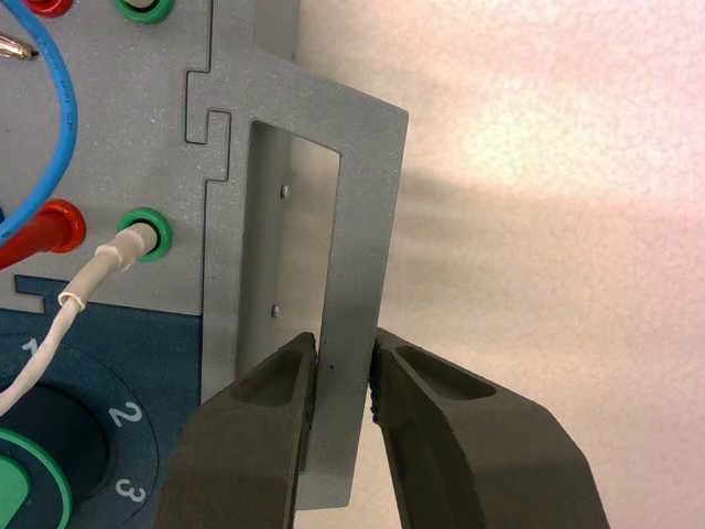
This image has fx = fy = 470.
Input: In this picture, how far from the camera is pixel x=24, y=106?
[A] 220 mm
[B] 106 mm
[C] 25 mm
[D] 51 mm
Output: B
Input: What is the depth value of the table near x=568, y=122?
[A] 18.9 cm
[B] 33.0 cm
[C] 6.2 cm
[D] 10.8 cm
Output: A
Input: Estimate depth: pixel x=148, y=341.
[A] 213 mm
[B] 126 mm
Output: B
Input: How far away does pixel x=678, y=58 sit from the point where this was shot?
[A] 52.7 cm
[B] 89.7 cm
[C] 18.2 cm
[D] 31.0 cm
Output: C
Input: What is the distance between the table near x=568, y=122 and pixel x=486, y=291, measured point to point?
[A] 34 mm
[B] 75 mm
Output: B
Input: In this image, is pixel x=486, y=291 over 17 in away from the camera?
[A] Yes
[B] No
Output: B
